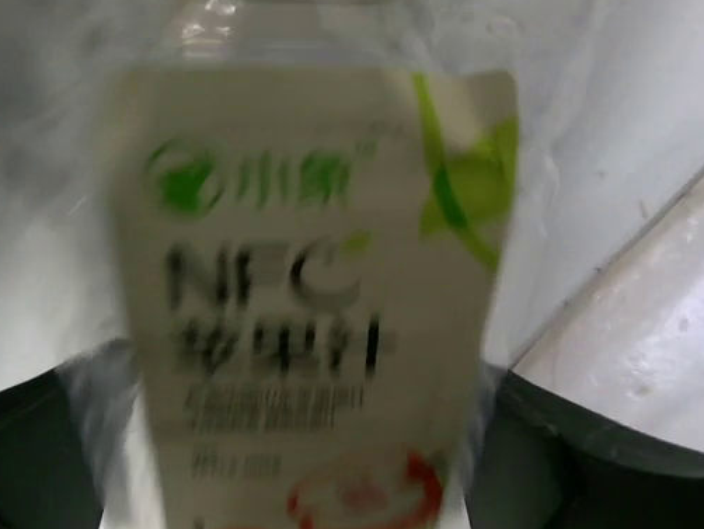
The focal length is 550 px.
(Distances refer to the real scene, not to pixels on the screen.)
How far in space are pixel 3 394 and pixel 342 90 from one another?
0.08m

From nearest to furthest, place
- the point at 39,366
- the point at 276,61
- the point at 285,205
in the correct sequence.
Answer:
the point at 285,205
the point at 276,61
the point at 39,366

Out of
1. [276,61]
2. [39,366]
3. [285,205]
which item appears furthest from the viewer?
[39,366]

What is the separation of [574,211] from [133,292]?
124mm

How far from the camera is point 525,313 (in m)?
0.18

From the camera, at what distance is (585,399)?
195mm

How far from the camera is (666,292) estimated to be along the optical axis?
17.5 centimetres

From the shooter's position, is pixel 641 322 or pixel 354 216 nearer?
pixel 354 216

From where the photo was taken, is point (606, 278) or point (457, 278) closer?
point (457, 278)

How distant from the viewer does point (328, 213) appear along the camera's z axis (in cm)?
8.2

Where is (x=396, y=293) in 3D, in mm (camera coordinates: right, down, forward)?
(7, 5, 88)

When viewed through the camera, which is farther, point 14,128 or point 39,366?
point 39,366

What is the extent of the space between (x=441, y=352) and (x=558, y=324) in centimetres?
9.9

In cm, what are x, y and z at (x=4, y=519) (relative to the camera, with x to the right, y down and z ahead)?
(-5.4, 4.0, 8.0)

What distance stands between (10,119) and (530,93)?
12.9 cm

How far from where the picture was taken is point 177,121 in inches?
3.01

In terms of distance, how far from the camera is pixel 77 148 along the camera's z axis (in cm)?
13.5

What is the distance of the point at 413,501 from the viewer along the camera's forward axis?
0.11 m

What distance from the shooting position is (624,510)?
0.07m

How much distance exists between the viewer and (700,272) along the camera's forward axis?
0.564ft

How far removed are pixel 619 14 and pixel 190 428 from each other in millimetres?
131

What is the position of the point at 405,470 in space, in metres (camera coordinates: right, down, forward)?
(0.010, 0.039, 0.104)

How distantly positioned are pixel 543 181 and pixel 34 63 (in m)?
0.13
